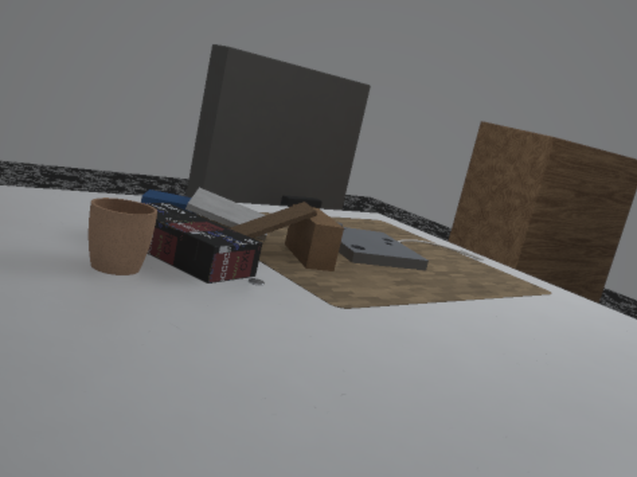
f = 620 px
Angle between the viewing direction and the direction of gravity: 77°
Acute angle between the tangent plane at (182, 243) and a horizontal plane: 90°
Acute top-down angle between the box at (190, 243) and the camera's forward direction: 55°
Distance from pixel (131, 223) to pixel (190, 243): 76 mm
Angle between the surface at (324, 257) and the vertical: 0°
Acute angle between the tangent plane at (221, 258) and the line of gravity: 0°
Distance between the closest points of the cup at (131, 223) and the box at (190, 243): 30 mm
